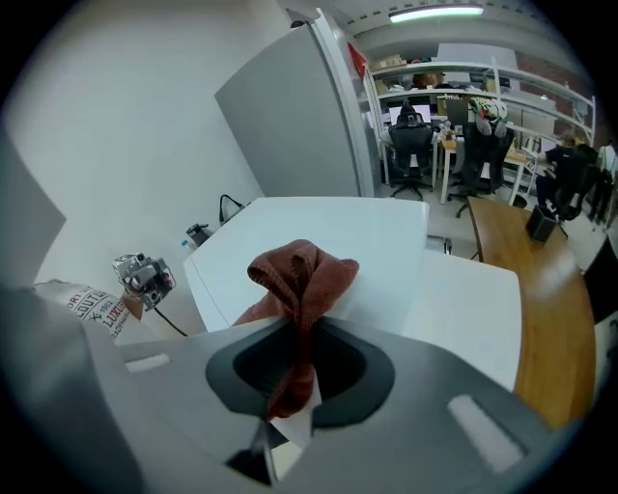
(1) Note to self: check how much farther the spot at (234, 272) is from the camera than the spot at (371, 285). No need to be exact.
Solution: about 91 millimeters
(2) Along the viewing direction, how far away is the spot at (329, 120)? No need to be exact.
Solution: about 388 millimeters
(3) Of the spot at (235, 288) and the spot at (382, 154), which one is farther from the camera?
Solution: the spot at (382, 154)
(4) Find the difference in distance from the camera, the spot at (407, 186) versus the spot at (373, 221). No need to be exact.
Solution: about 1675 millimeters
(5) Next, the distance between the spot at (329, 120) and the spot at (373, 221). No need to be exact.
Solution: about 420 millimeters
(6) Estimate the true distance between the spot at (235, 288) and the spot at (407, 186). No need to be exact.
Solution: about 2498 millimeters
(7) What's the distance between the spot at (371, 285) and the spot at (382, 154)? No need to be exact.
Solution: about 2508 millimeters
